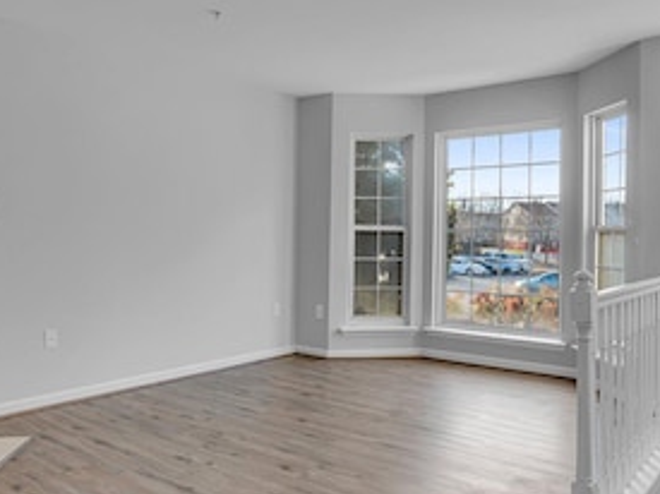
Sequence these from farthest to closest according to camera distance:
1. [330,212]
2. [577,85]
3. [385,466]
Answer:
[330,212] > [577,85] > [385,466]

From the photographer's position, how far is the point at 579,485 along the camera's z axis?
93.8 inches

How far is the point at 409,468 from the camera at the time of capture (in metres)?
3.24

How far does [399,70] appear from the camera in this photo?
16.8 ft

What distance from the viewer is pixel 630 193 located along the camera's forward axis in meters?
4.34

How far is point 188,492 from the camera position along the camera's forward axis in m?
2.97

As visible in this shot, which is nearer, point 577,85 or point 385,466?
point 385,466

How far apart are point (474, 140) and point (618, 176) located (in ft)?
5.07

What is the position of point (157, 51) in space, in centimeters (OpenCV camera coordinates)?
(-127, -146, 474)

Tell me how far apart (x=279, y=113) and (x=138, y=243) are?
1.98 m

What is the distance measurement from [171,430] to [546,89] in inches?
157

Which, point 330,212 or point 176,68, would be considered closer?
point 176,68

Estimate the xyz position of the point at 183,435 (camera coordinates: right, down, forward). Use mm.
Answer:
(-849, 1107, 3775)

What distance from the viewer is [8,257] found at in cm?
416

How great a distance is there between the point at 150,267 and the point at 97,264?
45cm

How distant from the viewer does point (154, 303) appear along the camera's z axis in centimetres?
503

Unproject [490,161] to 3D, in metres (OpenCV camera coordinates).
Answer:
(1.52, -0.80, 5.77)

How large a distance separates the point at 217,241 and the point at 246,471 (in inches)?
104

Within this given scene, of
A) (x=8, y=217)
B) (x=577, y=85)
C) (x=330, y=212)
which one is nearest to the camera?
(x=8, y=217)

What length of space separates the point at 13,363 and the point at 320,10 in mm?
2964

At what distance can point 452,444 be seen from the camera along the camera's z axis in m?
3.61

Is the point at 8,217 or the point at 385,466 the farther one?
the point at 8,217

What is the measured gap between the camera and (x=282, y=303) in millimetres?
6180
